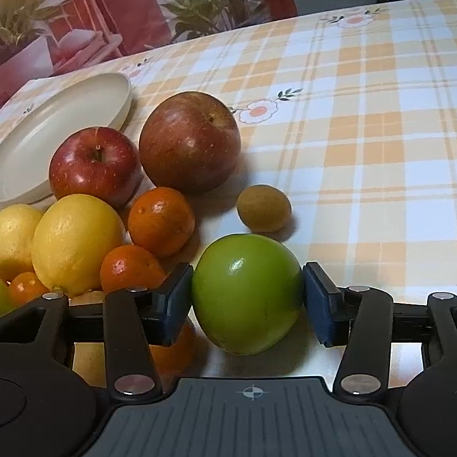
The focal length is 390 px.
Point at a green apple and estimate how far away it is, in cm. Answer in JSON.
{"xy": [247, 285], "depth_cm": 12.1}
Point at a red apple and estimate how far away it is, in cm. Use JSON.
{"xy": [189, 136], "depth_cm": 21.4}
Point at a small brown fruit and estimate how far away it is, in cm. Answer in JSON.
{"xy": [264, 208], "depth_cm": 19.7}
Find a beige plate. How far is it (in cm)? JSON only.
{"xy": [15, 176], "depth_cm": 36.5}
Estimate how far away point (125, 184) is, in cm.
24.8
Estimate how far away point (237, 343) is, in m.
0.122
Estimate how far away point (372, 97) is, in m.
0.262
